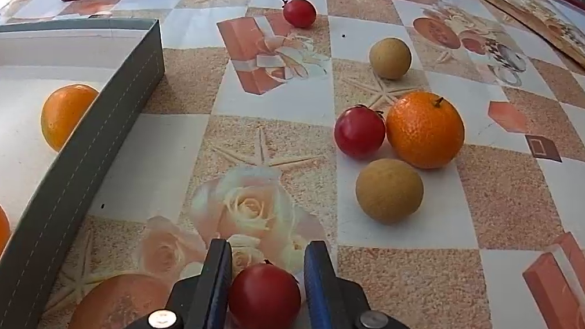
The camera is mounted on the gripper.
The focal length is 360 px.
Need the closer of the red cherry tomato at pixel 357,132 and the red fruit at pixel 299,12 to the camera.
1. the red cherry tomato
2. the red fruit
1
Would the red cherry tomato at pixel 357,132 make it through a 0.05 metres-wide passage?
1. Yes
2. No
1
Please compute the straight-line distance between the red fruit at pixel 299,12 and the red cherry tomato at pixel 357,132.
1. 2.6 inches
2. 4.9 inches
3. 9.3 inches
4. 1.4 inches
2
